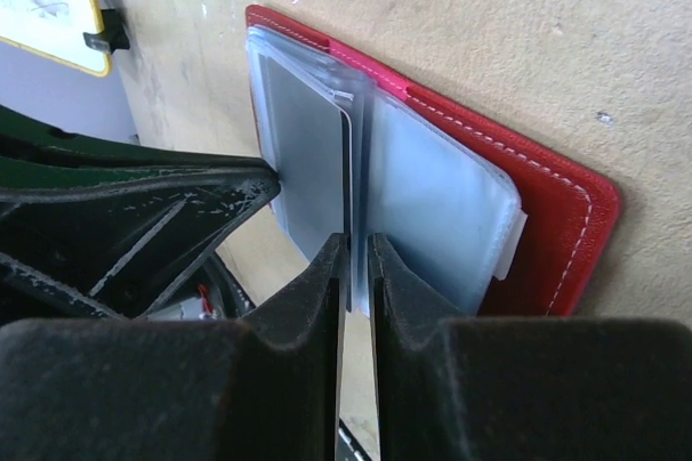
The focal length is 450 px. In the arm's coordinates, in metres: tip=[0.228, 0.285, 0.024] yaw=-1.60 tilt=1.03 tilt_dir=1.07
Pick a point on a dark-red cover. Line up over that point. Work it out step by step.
Dark-red cover: pixel (570, 201)
Spot straight below the gripper: (365, 237)
Error right in the picture ≈ 0.061 m
Error up in the picture ≈ 0.040 m
Picture right, in the arm's axes = (cos(yaw), sin(yaw)) = (cos(-1.60), sin(-1.60)) = (-0.029, -1.000)
Picture up, in the arm's axes = (-sin(yaw), cos(yaw)) = (1.000, -0.029)
Move = error right × picture right + error up × picture up = 0.061 × (-0.029, -1.000) + 0.040 × (1.000, -0.029) = (0.038, -0.062) m
New position = tip + move = (0.228, 0.285) + (0.038, -0.062) = (0.266, 0.223) m
Distance to move = √(0.038² + (-0.062)²) = 0.073 m
Already lined up (within 0.02 m)? 0.073 ≥ 0.02, so no
